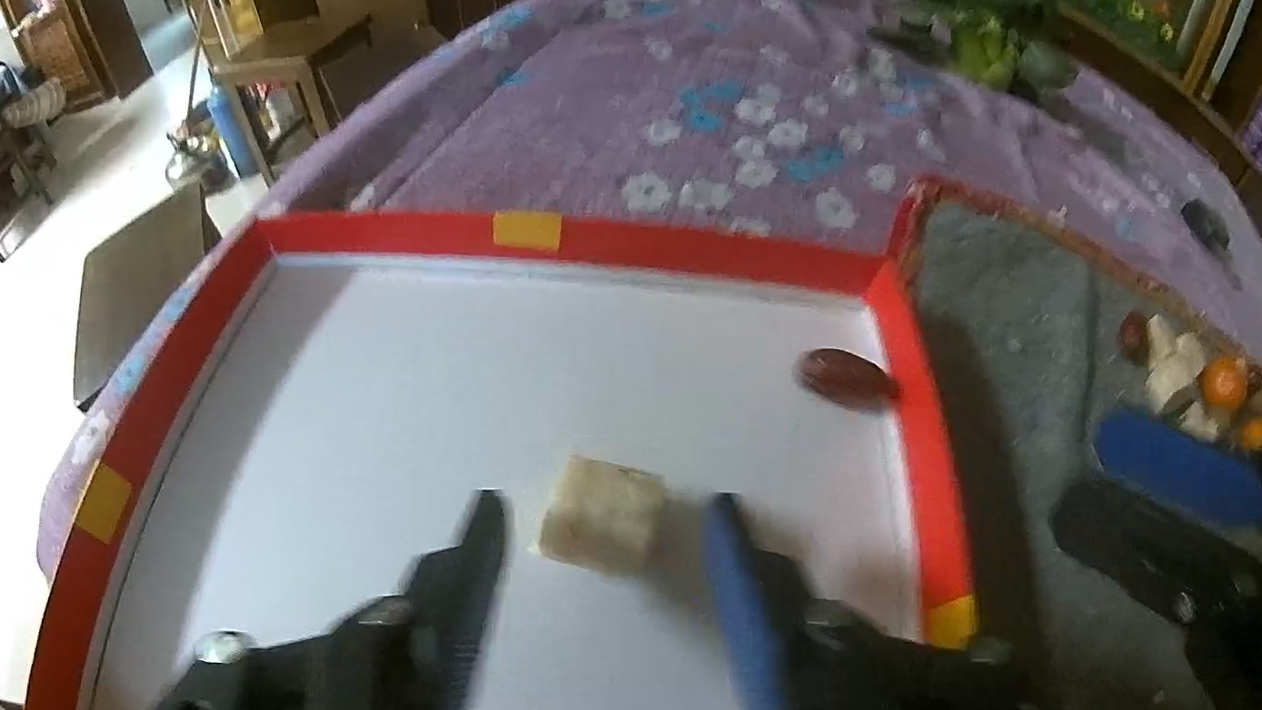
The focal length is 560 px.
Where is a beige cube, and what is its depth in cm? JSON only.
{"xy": [602, 518], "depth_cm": 12.7}
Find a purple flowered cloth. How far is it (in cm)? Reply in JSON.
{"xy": [633, 91], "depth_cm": 29.4}
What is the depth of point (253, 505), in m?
0.15
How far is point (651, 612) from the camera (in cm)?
13.7
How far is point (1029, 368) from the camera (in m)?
0.19
